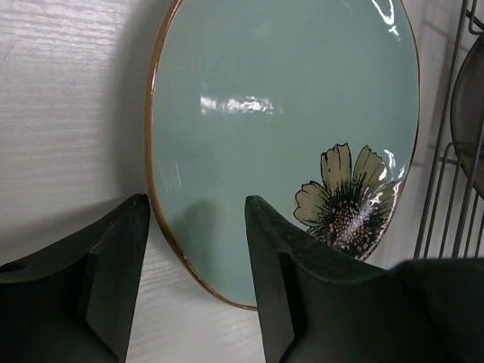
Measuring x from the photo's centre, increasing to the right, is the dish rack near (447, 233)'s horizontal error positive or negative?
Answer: Positive
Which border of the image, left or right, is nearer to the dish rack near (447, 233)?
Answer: Right
